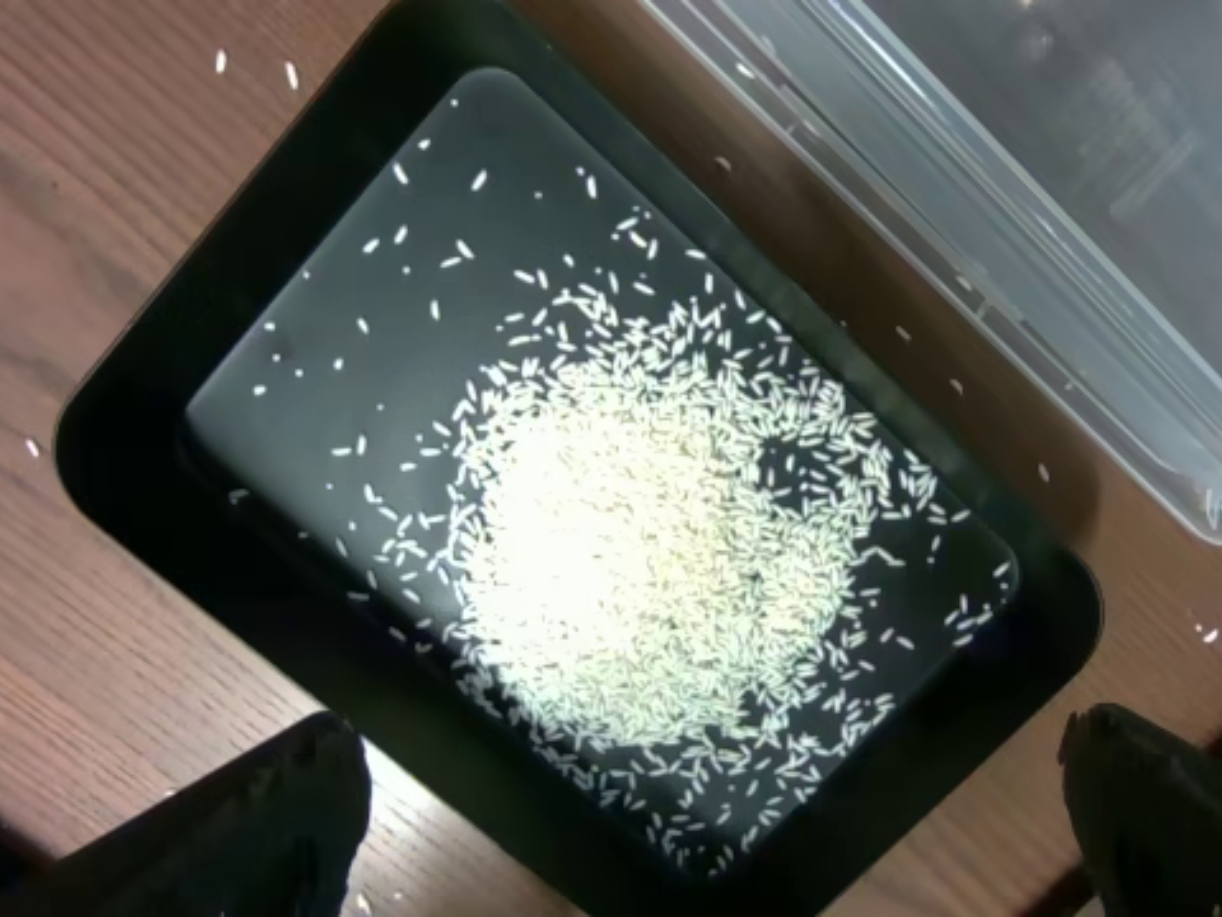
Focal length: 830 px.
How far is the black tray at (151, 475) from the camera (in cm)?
25.3
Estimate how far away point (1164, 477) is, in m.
0.280
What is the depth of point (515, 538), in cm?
27.8
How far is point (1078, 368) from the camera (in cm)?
26.9
